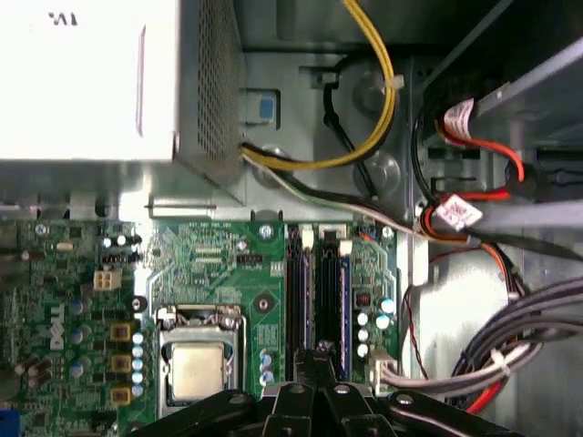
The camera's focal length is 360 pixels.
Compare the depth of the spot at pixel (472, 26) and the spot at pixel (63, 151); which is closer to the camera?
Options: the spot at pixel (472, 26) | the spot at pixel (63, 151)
the spot at pixel (63, 151)
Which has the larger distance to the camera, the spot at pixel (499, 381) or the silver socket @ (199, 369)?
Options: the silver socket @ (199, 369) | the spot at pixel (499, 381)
the silver socket @ (199, 369)
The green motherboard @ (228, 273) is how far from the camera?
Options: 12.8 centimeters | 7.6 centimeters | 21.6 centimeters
21.6 centimeters
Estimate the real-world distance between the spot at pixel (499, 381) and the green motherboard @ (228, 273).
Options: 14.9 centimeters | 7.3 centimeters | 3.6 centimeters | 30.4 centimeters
14.9 centimeters
